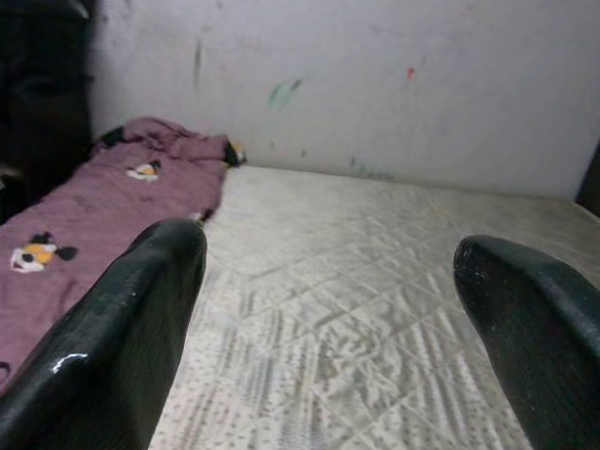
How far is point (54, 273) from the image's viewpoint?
29.96 inches

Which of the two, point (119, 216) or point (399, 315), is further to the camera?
point (119, 216)

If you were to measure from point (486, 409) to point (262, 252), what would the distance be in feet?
1.805

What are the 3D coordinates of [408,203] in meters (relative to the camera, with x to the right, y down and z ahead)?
(0.360, -0.070, 1.310)

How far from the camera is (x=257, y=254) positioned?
933 mm

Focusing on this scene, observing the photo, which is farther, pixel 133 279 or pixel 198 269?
pixel 198 269

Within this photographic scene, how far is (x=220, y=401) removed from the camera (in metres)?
0.572

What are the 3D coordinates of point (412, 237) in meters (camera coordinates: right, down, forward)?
(0.310, 0.034, 1.090)

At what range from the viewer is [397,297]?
2.739 ft

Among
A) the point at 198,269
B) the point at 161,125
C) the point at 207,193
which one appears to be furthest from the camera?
the point at 161,125

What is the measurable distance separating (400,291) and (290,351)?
0.309 meters

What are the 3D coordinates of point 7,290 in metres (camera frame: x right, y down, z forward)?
(-0.515, 0.115, 0.708)

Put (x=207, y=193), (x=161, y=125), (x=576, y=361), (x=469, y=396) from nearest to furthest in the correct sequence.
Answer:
(x=576, y=361) < (x=469, y=396) < (x=207, y=193) < (x=161, y=125)

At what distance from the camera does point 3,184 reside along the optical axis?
1.181m

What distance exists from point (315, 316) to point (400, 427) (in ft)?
0.837

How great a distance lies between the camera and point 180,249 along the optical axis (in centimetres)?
8.6

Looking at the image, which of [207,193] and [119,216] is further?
[207,193]

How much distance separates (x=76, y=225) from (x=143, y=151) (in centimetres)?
44.9

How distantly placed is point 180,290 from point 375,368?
630 millimetres

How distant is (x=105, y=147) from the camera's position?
135.6cm

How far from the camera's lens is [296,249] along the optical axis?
968 millimetres

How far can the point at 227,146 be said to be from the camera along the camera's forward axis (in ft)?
4.582

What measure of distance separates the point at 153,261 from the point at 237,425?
1.763ft
